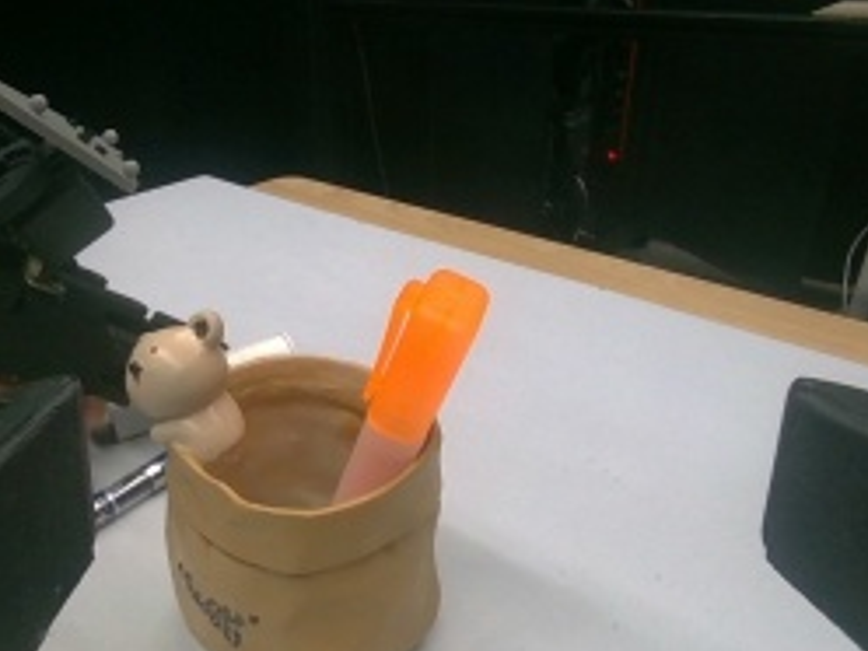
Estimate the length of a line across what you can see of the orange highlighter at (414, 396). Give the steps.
Actual span ~ 1.8 cm
Endpoints: (371, 374), (440, 409)
Span in the image = sqrt((440 - 371)**2 + (409 - 374)**2) = 77 px
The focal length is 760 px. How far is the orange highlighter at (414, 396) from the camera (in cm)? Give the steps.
Distance from the camera = focal length * actual span / span in the image = 760 * 1.8 / 77 = 17.8 cm
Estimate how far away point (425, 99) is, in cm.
143.8
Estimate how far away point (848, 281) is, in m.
1.582
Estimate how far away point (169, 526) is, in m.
0.220
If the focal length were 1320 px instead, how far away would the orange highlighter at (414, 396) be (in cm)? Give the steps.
Distance from the camera = focal length * actual span / span in the image = 1320 * 1.8 / 77 = 30.9 cm
